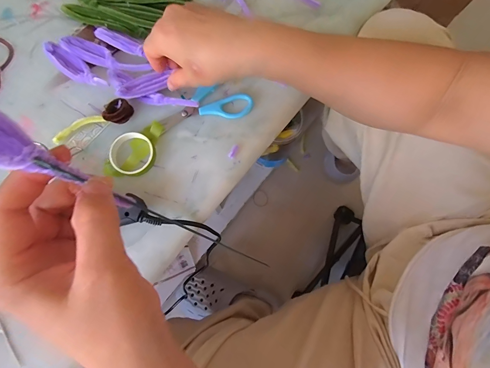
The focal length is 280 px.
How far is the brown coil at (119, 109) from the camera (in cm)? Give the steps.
Opposite edges: (101, 112), (134, 112)
Actual size ≈ 3.8 cm
Size in the image = 134 - 101 = 33 px
Distance = focal length × actual size / size in the image = 280 × 3.8 / 33 = 32.2 cm
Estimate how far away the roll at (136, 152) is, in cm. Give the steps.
Opposite edges: (103, 168), (165, 130)
Actual size ≈ 8.4 cm
Size in the image = √((165 - 103)² + (168 - 130)²) = 73 px
Distance = focal length × actual size / size in the image = 280 × 8.4 / 73 = 32.2 cm
